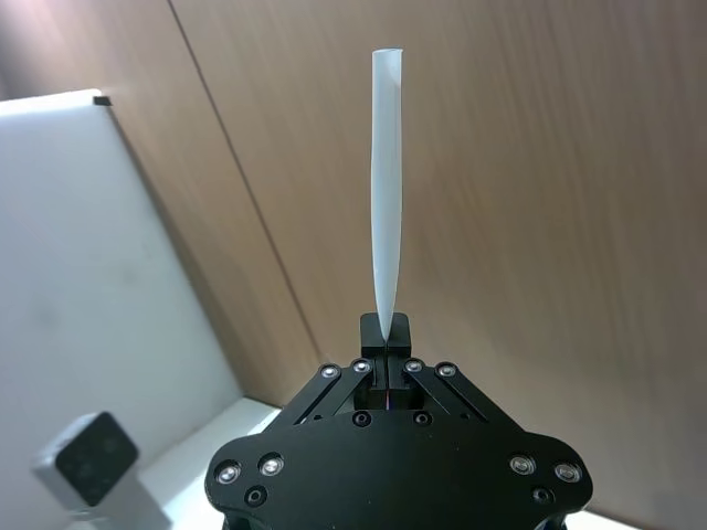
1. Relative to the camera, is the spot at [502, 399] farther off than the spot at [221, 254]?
No
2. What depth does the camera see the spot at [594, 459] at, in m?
0.401 m
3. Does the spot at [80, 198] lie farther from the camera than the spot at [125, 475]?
Yes
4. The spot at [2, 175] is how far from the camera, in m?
0.668 m
